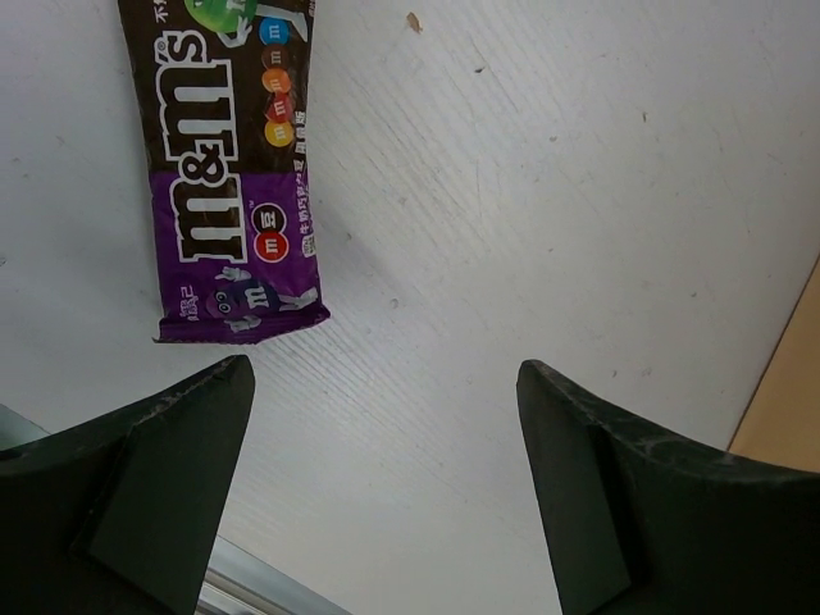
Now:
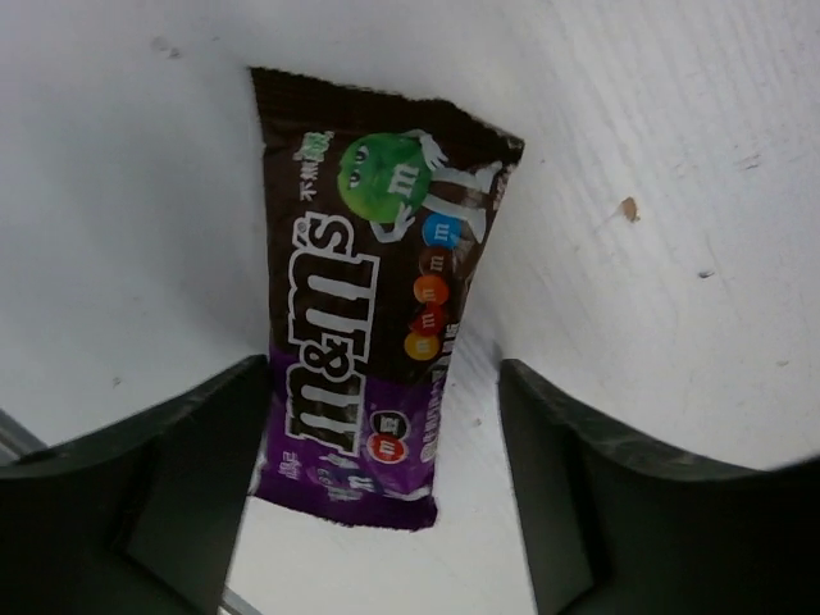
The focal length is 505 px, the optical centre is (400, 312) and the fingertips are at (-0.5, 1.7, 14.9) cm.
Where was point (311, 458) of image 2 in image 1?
[208, 281]
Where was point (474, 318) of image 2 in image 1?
[320, 131]
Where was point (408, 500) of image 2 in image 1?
[301, 306]
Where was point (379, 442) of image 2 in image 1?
[264, 242]
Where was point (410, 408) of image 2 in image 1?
[282, 197]
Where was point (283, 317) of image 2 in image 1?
[158, 137]
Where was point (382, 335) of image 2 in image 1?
[245, 129]
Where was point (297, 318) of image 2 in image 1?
[171, 133]
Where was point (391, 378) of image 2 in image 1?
[260, 170]
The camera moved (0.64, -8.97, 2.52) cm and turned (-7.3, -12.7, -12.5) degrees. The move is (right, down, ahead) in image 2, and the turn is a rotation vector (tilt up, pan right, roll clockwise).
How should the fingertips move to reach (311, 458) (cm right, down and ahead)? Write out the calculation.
Match in image 1: (208, 281)
Lens distortion: small
Without the rotation = (208, 281) rotated by (7.3, 12.7, 12.5) degrees = (342, 191)
Parallax in y = 191 − 458 = -267 px
Pixels from centre = 191 − 312 = -121 px
Depth = (focal length × move down − pixels from centre × move ahead) ÷ parallax = (505 × (-8.97) − (-121) × 2.52) ÷ (-267) = (-4529.85 − (-304.92)) ÷ (-267) = -4224.93 ÷ (-267) = 15.8 cm
Right of the camera = (x − centre x) × depth ÷ focal length = (311 − 400) × 15.8 ÷ 505 = -2.8 cm
Down from the camera = (y − centre y) × depth ÷ focal length = (458 − 312) × 15.8 ÷ 505 = 4.6 cm
From the fingertips = (right, down, depth) − fingertips = (-2.8, 4.6, 15.8) − (-0.5, 1.7, 14.9) = (-2.3, 2.9, 0.9) cm
If I closed now, would that point be between the fingertips? no
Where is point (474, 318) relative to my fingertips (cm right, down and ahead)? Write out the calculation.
Match in image 1: (320, 131)
Lens distortion: small
Without the rotation = (320, 131) rotated by (7.3, 12.7, 12.5) degrees = (481, 54)
Parallax in y = 54 − 318 = -264 px
Pixels from centre = 54 − 312 = -258 px
Depth = (focal length × move down − pixels from centre × move ahead) ÷ parallax = (505 × (-8.97) − (-258) × 2.52) ÷ (-264) = (-4529.85 − (-650.16)) ÷ (-264) = -3879.69 ÷ (-264) = 14.7 cm
Right of the camera = (x − centre x) × depth ÷ focal length = (474 − 400) × 14.7 ÷ 505 = 2.2 cm
Down from the camera = (y − centre y) × depth ÷ focal length = (318 − 312) × 14.7 ÷ 505 = 0.2 cm
From the fingertips = (right, down, depth) − fingertips = (2.2, 0.2, 14.7) − (-0.5, 1.7, 14.9) = (2.7, -1.5, -0.2) cm
If I closed now, would that point be between the fingertips? maybe
